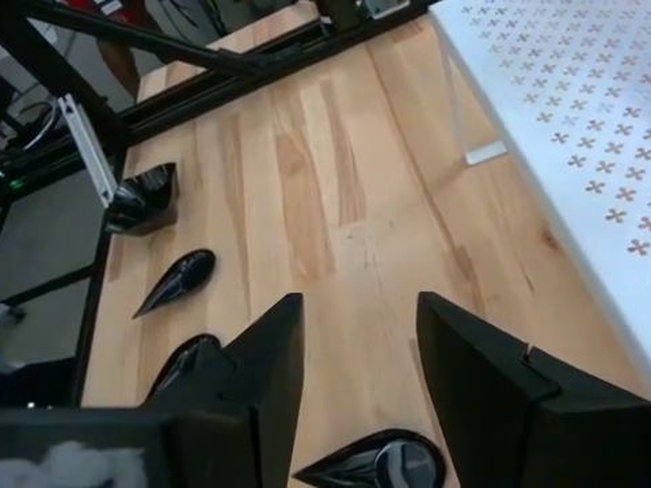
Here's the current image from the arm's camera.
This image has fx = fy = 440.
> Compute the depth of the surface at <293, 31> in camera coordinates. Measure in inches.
24.1 inches.
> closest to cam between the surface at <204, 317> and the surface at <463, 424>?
The surface at <463, 424>.
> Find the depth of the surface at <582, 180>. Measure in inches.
7.3 inches.
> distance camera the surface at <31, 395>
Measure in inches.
27.4 inches.
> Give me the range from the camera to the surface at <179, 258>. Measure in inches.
19.0 inches.
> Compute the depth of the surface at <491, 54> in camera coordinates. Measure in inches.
9.8 inches.
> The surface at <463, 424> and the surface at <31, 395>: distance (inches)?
31.9 inches.
